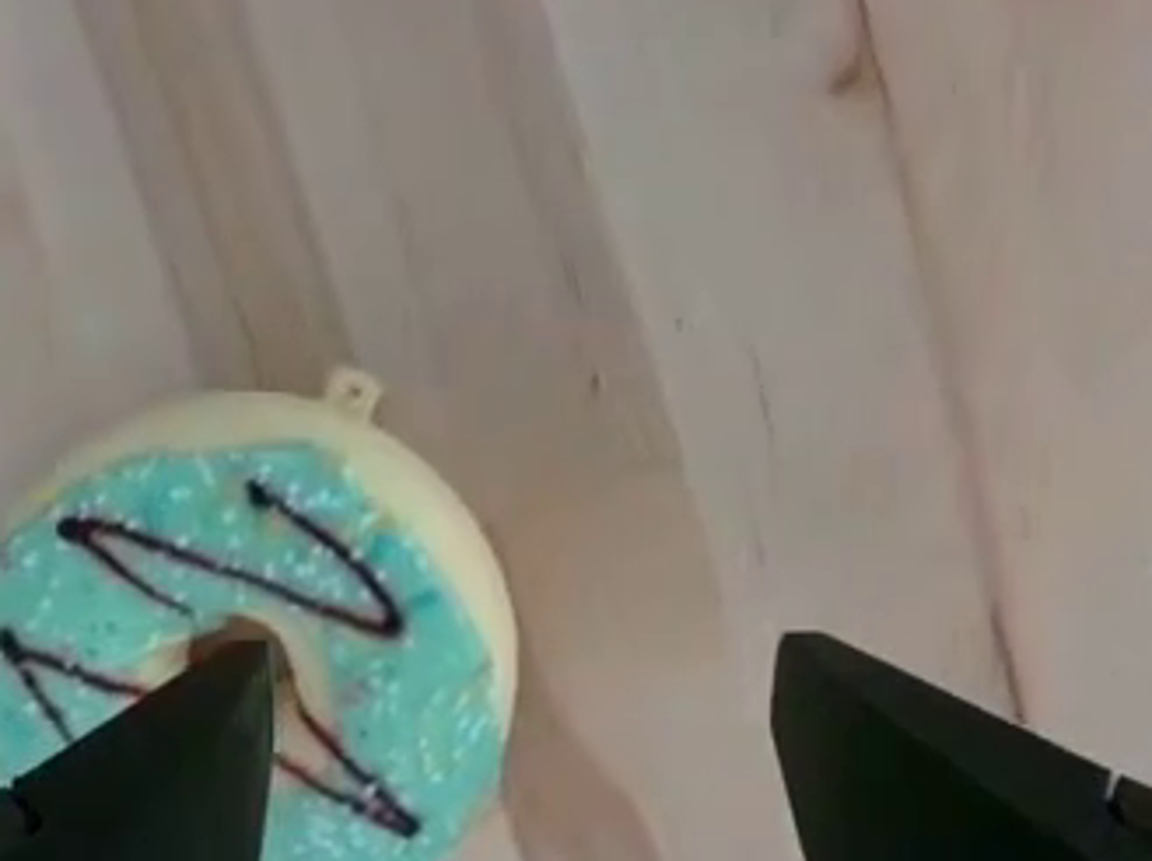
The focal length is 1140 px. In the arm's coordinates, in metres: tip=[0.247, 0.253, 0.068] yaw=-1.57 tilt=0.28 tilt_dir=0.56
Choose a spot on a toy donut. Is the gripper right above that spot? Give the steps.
Toy donut: pixel (250, 512)
Going straight down, the gripper lands at: (581, 564)
Offset right in the picture ≈ -0.044 m
Offset up in the picture ≈ 0.011 m
Picture right, in the arm's axes = (cos(yaw), sin(yaw)) = (cos(-1.57), sin(-1.57)) = (0.001, -1.000)
Picture up, in the arm's axes = (-sin(yaw), cos(yaw)) = (1.000, 0.001)
Move = offset right × picture right + offset up × picture up = -0.044 × (0.001, -1.000) + 0.011 × (1.000, 0.001) = (0.011, 0.044) m
Goal = tip + move = (0.247, 0.253) + (0.011, 0.044) = (0.258, 0.297) m
Length of the move = √(0.011² + 0.044²) = 0.045 m
Lined up (within 0.02 m)? 0.045 ≥ 0.02, so no
